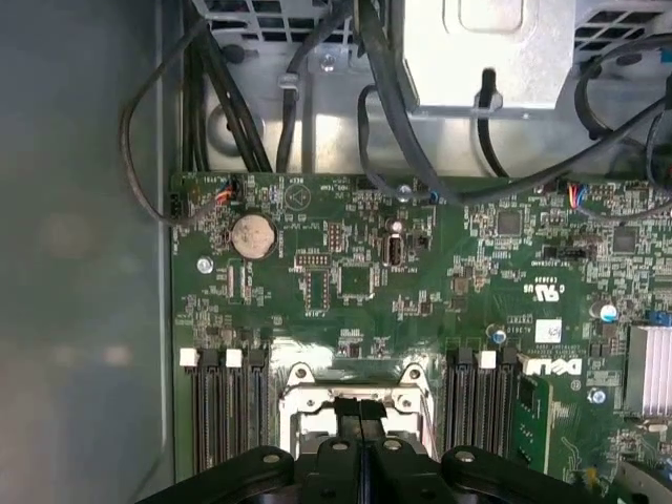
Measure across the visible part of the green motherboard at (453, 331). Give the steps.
True span ≈ 22.8 cm
Edge pixels: (173, 324), (629, 336)
Apparent span = √((629 - 173)² + (336 - 324)²) = 456 px
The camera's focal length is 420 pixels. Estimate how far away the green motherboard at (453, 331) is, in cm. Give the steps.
Depth = focal length · true span / apparent span = 420 · 22.8 / 456 = 21.0 cm
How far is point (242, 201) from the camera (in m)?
0.199
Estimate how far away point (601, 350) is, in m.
0.207
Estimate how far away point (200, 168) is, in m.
0.210
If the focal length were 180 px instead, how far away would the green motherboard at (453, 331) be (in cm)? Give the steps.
Depth = focal length · true span / apparent span = 180 · 22.8 / 456 = 9.0 cm
